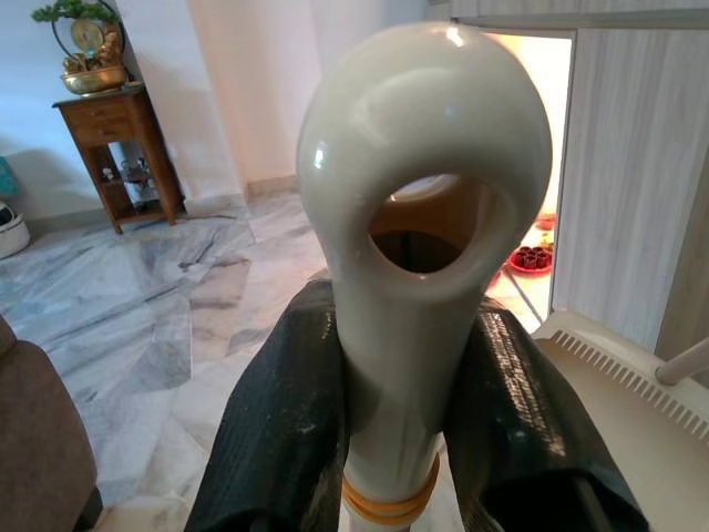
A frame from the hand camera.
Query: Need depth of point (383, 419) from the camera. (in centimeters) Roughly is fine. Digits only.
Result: 8
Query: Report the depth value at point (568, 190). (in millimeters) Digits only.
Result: 1015
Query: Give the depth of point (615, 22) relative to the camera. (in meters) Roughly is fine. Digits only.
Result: 0.78
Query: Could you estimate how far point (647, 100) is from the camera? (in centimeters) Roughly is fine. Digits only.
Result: 73
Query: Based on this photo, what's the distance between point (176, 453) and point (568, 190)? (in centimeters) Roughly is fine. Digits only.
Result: 109
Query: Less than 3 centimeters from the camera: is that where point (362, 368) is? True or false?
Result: false
